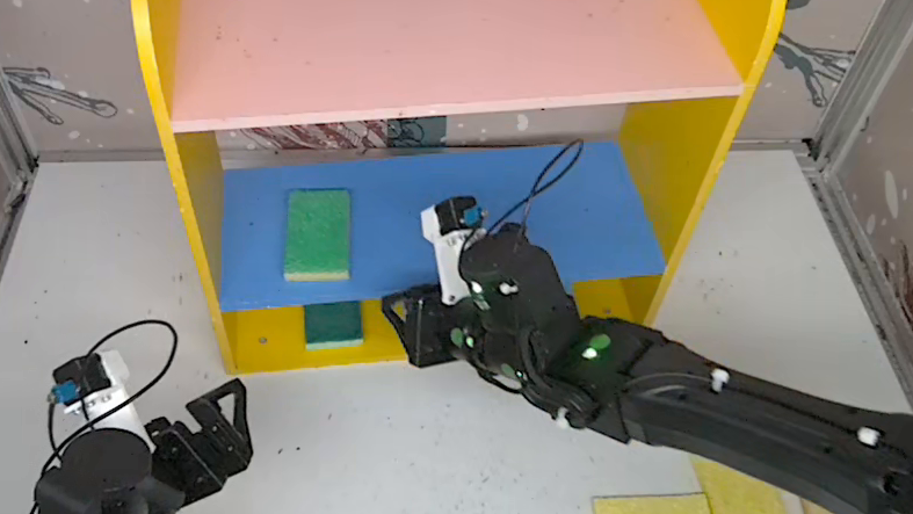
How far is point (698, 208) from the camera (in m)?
0.848
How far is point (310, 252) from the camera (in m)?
0.916
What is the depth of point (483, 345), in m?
0.695
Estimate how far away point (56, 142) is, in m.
1.256
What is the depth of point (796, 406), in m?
0.523
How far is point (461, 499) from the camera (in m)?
0.904
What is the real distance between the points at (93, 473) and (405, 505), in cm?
44.3
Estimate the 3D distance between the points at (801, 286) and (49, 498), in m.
0.936
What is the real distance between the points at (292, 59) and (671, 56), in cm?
33.5
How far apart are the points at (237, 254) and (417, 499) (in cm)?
33.2
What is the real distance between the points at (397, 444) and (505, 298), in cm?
37.2
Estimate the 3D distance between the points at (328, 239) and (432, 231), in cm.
20.2
